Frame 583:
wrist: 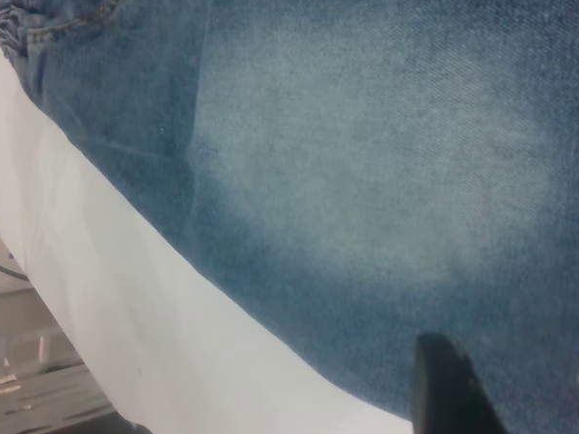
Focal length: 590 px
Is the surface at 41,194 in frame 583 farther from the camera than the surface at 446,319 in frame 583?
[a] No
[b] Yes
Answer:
b
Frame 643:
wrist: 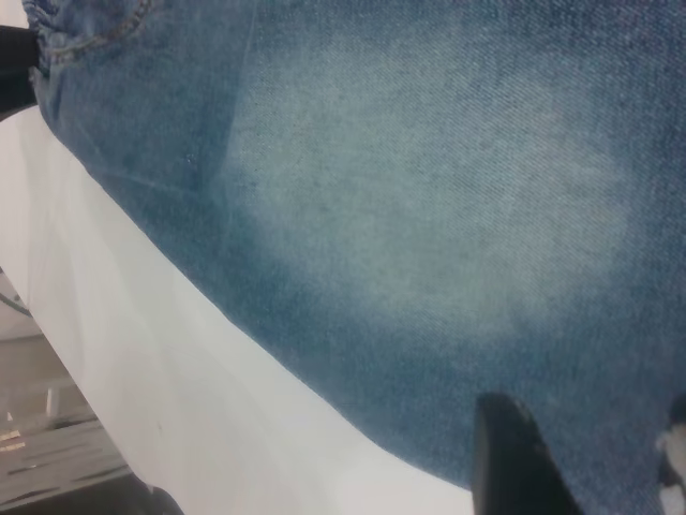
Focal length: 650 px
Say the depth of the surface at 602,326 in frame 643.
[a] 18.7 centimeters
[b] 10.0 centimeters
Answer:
a
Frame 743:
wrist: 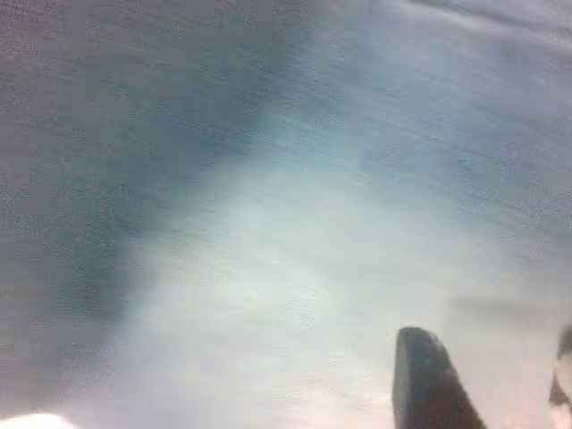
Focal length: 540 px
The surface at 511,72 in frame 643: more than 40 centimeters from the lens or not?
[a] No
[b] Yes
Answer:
a
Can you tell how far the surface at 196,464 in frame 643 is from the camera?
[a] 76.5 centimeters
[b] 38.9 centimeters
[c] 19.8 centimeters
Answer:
b
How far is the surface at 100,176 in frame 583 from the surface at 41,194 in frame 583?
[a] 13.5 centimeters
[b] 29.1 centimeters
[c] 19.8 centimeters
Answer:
a
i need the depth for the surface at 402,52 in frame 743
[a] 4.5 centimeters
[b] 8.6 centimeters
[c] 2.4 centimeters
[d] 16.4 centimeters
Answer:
d
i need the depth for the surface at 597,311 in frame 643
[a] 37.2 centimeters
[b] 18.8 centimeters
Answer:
b
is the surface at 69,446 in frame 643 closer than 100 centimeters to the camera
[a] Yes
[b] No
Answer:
b
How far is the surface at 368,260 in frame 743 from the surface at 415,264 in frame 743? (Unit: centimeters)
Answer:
1.5 centimeters.
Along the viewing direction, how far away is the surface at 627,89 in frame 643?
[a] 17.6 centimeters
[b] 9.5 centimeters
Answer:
a
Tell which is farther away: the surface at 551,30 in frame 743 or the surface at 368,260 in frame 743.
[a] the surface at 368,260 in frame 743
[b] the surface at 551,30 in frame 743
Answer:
a
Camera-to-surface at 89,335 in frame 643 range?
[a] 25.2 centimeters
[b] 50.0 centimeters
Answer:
b
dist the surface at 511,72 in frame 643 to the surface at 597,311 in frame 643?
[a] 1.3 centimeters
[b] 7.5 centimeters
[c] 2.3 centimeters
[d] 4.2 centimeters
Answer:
b
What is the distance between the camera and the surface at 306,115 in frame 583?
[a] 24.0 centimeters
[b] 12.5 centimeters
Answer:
a
